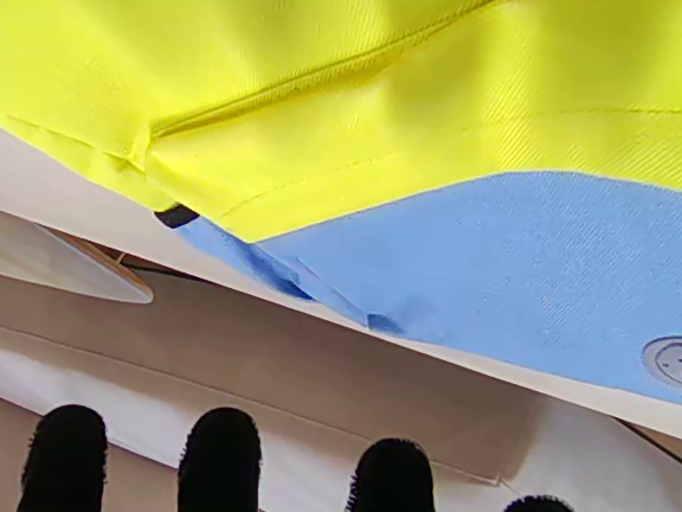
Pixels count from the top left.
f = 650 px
Along the optical axis, the point at [213, 360] is offset behind the point at [652, 133] by 41.5 centimeters.
Taking depth into account, the point at [281, 30] and the point at [213, 360] are 43.4 centimeters apart.
The point at [437, 427] lies at roughly 53.7 centimeters from the camera.
The distance from the camera to the point at [532, 57] comes out to 16.3 centimeters.
The range from the camera to the point at [336, 266] is 29.6 centimeters.
